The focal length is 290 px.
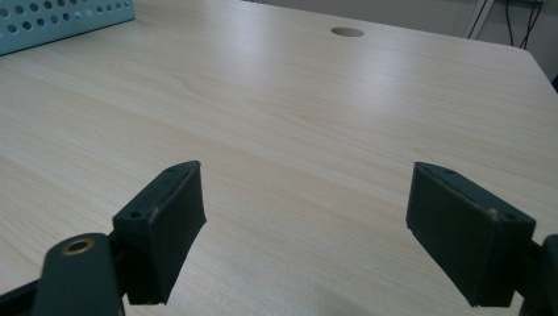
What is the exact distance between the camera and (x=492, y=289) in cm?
6.7

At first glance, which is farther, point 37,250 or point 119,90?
point 119,90

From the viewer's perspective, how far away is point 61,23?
1.120 ft

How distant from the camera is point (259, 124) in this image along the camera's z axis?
0.23 metres

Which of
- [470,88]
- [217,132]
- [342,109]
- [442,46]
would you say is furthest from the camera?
[442,46]

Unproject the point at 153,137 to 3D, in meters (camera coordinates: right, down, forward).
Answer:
(-0.091, -0.015, 0.207)

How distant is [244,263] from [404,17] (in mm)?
1677

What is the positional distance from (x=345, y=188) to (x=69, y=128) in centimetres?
20.4

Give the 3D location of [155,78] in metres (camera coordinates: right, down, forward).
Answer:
(-0.120, -0.078, 0.279)

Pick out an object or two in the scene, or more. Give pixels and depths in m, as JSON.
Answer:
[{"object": "blue basket", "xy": [58, 20], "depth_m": 0.338}]

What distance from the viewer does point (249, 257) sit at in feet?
0.45

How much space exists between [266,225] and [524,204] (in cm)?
15.7

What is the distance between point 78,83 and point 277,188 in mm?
226

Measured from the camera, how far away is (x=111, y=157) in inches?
7.39

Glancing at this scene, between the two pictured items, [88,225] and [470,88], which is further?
[470,88]

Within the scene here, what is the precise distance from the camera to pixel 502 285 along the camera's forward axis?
0.07m

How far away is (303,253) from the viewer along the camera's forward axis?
0.14m

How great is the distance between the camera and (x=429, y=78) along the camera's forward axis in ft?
1.03
